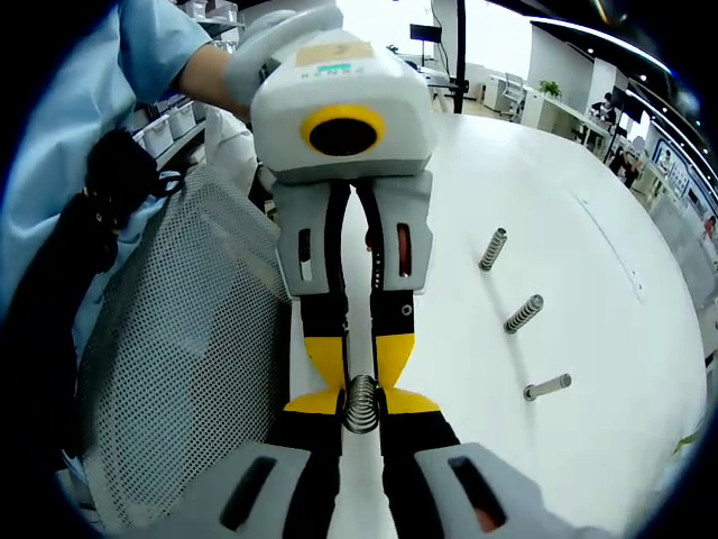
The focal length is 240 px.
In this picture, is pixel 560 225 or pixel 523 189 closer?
pixel 560 225

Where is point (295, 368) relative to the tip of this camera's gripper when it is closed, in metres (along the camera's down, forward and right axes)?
(0.022, 0.075, -0.066)

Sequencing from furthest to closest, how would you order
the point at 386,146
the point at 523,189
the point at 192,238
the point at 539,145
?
the point at 539,145, the point at 523,189, the point at 192,238, the point at 386,146

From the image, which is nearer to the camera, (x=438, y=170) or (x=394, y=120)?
(x=394, y=120)

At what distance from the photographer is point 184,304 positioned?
0.518ft

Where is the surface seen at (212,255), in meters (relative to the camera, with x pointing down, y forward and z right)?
(-0.022, 0.196, -0.146)

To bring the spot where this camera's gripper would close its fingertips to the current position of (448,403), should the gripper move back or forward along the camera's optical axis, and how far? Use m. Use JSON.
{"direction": "forward", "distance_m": 0.049}

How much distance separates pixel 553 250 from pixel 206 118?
3.647ft

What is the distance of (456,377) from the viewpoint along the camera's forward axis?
0.187 meters

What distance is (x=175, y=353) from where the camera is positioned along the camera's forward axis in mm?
136

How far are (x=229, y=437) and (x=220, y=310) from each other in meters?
0.116

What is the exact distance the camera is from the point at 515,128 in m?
0.572

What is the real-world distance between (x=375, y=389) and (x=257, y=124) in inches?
5.27

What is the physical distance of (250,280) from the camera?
233 mm

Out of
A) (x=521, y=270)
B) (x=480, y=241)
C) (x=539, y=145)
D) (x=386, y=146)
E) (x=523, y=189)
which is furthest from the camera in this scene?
(x=539, y=145)

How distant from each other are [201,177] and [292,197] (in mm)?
152

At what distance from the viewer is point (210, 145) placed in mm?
686

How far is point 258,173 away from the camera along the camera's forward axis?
0.853 m

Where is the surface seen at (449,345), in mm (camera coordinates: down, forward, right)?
(63, 206, 81)

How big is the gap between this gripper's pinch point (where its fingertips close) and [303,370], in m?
0.097

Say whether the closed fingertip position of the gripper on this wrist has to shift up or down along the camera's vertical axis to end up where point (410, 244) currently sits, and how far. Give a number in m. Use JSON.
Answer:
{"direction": "up", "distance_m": 0.078}

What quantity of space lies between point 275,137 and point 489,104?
481.3 cm

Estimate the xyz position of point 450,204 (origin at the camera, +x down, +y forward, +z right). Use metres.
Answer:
(-0.107, 0.319, 0.128)

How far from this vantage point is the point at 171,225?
0.510ft

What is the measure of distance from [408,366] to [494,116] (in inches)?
168.95

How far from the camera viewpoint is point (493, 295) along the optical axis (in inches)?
9.12

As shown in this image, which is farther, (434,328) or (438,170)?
(438,170)
